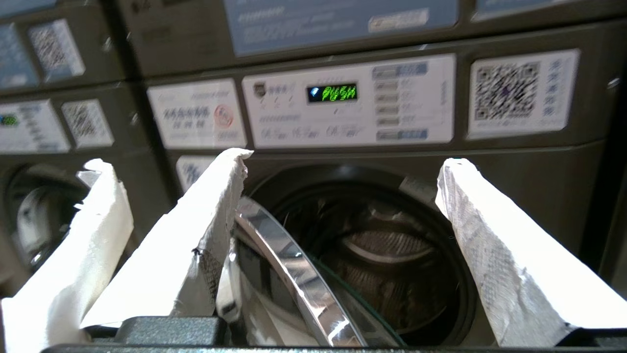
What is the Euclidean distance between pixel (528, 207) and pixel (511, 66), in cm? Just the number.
18.0
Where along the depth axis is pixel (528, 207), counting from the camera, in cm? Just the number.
39.8
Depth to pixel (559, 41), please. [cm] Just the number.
31.0
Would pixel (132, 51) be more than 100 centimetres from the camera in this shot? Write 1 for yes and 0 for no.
0
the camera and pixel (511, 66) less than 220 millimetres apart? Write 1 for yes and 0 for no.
0
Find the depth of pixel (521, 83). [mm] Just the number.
334
